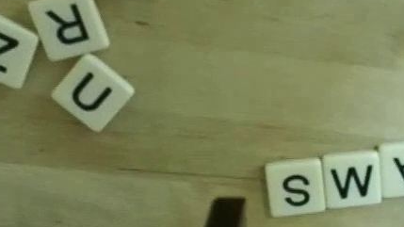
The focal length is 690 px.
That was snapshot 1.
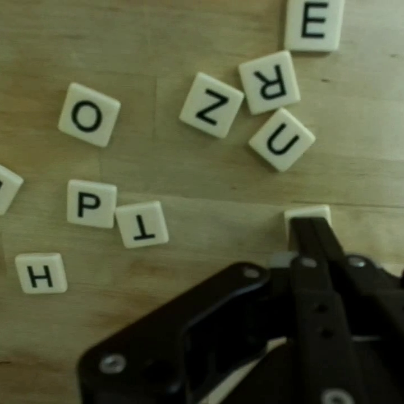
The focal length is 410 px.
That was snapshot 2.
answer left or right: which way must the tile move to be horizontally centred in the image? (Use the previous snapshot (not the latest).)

right

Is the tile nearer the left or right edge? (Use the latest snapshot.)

right

